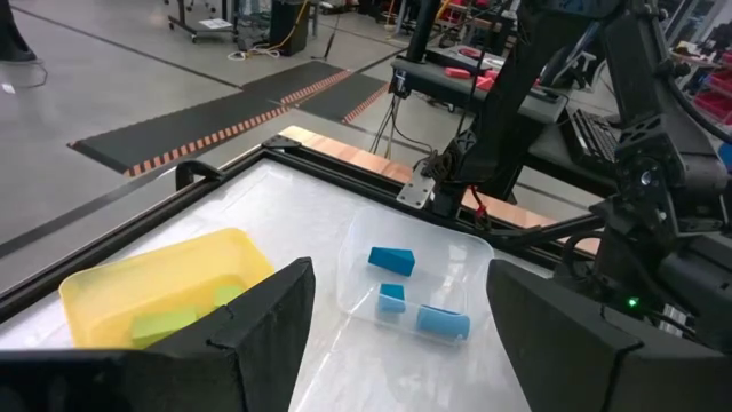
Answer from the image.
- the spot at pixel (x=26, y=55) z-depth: 2679 millimetres
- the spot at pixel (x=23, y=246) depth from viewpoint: 1436 millimetres
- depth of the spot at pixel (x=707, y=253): 285 millimetres
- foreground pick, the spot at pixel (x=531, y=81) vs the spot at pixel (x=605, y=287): the spot at pixel (x=605, y=287)
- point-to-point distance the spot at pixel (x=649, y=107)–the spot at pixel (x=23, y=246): 1965 millimetres
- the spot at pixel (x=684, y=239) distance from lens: 294 millimetres
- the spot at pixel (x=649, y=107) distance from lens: 325 millimetres
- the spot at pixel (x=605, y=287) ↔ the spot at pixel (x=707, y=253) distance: 92 millimetres
